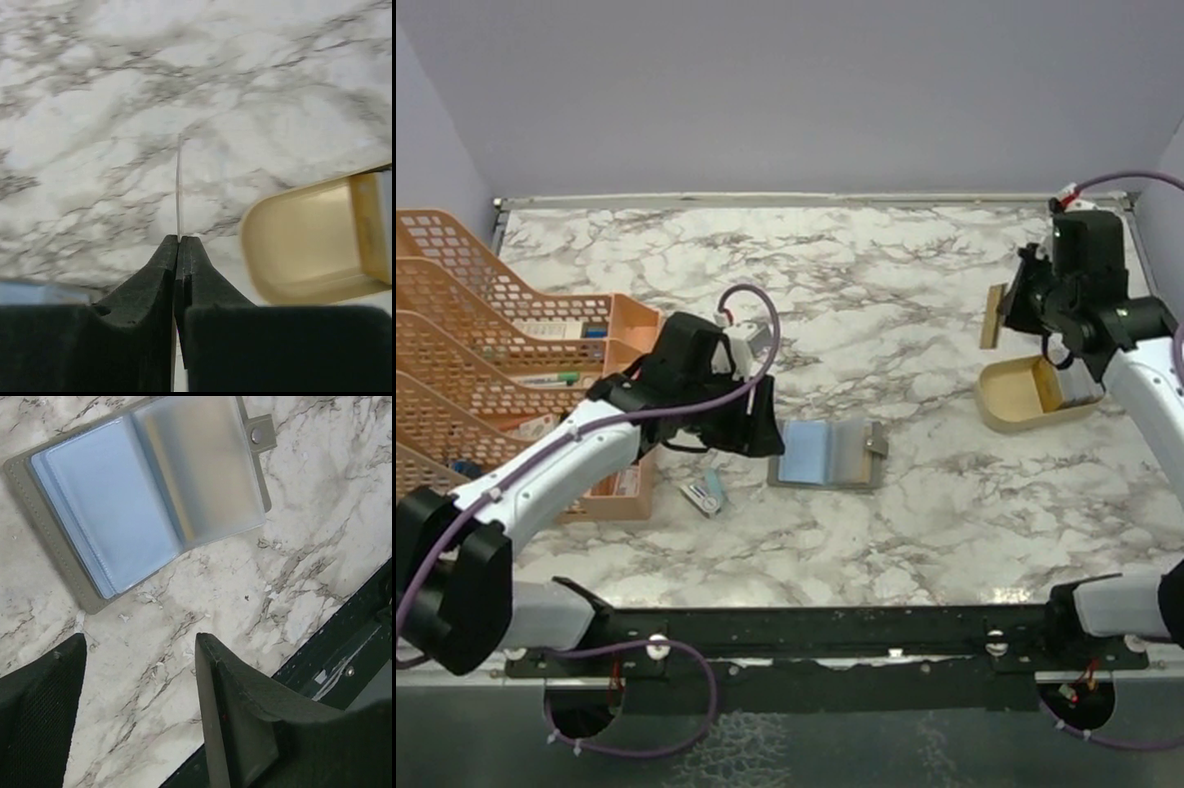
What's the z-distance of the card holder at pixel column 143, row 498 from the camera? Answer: 22.4 centimetres
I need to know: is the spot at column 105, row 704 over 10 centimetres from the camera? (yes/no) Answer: Yes
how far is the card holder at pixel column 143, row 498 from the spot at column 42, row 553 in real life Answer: 7.1 centimetres
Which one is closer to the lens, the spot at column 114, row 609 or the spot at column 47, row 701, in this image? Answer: The spot at column 47, row 701
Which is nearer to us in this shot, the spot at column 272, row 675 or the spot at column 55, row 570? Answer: The spot at column 55, row 570
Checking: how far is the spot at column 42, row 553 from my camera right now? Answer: 20.7 centimetres
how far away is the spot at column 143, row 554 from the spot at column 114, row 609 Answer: 4.4 centimetres
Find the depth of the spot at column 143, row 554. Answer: 23.3 centimetres
